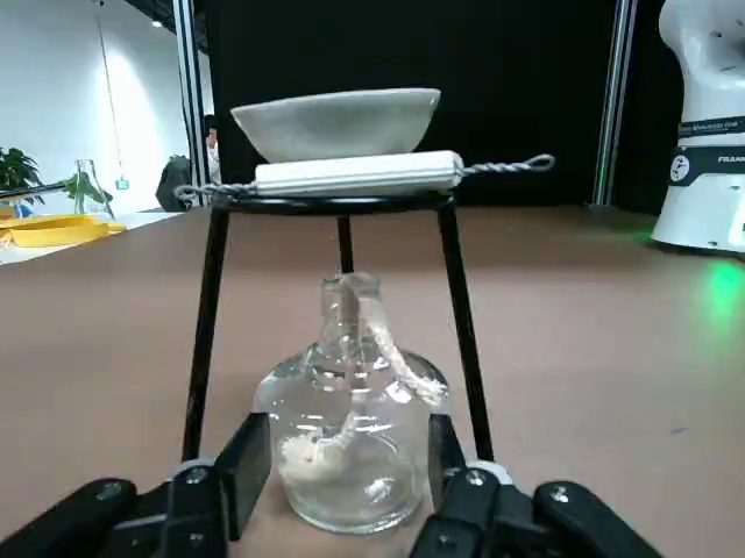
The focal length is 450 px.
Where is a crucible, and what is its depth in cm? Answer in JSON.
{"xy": [334, 121], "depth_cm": 11.7}
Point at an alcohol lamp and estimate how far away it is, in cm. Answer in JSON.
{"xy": [349, 424], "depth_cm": 15.4}
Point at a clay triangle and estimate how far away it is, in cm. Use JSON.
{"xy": [354, 171], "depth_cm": 11.7}
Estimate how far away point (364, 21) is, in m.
1.165
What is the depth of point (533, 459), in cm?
21.1
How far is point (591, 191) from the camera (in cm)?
129.3
